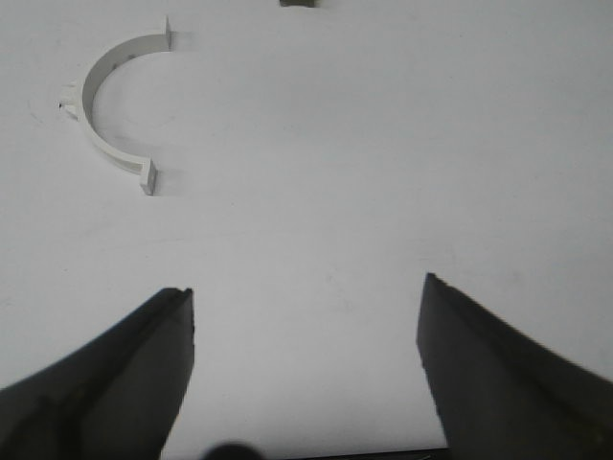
Tell me if the spot at (249, 372) is nearer to the camera than 70 cm. Yes
What is the distance between the camera and the spot at (109, 384)? From the lens, the spot at (109, 384) is about 7.5 cm away.
Please verify whether the lens is less than 20 cm from the spot at (215, 107). No
how far apart the spot at (215, 107) and the spot at (241, 116) Measured point to point, the spot at (215, 107) and the spot at (241, 116) are 2.3 cm apart.
Can you tell how far the spot at (52, 144) is from the camera? Relative to the camera, the spot at (52, 144) sits at a depth of 36.1 cm.
Which sits closer to the camera, the spot at (2, 399) or the spot at (241, 116), in this frame? Comparing the spot at (2, 399) with the spot at (241, 116), the nearer to the camera is the spot at (2, 399).
What's the distance from my viewpoint to the spot at (543, 335)? Along the camera's viewing axis, the spot at (543, 335) is 33.2 cm out.
